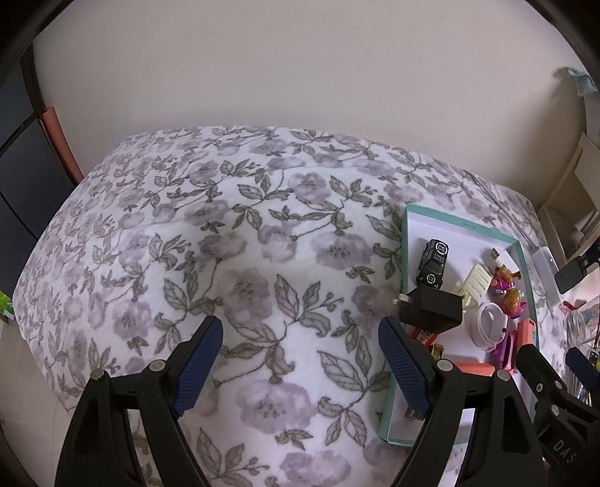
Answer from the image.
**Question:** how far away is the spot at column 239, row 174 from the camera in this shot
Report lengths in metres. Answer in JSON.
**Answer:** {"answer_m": 0.380}

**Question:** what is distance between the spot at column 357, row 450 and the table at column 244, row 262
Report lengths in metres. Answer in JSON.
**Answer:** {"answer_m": 0.252}

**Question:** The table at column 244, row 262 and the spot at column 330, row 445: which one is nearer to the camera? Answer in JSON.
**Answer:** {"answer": "spot at column 330, row 445"}

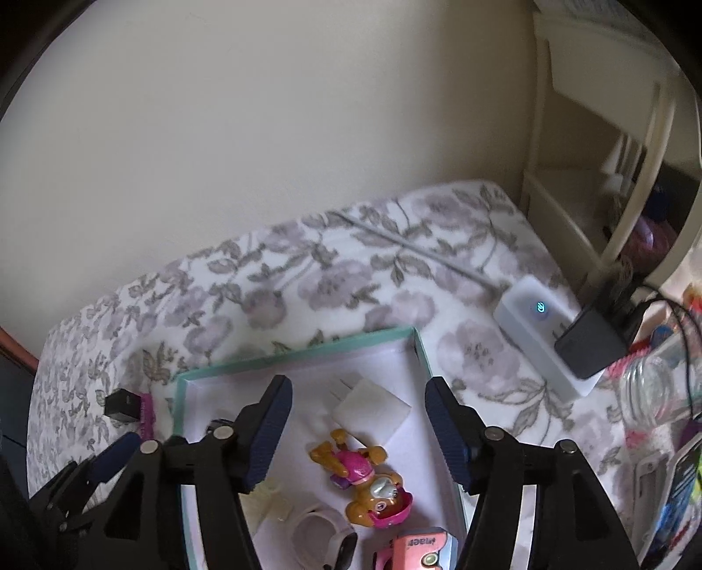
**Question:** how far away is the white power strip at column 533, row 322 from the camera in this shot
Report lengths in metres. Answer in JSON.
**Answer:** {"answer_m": 0.186}

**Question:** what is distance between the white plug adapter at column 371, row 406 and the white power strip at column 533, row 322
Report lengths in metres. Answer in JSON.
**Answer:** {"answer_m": 0.146}

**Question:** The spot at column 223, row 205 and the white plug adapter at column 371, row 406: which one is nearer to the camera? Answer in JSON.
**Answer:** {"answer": "white plug adapter at column 371, row 406"}

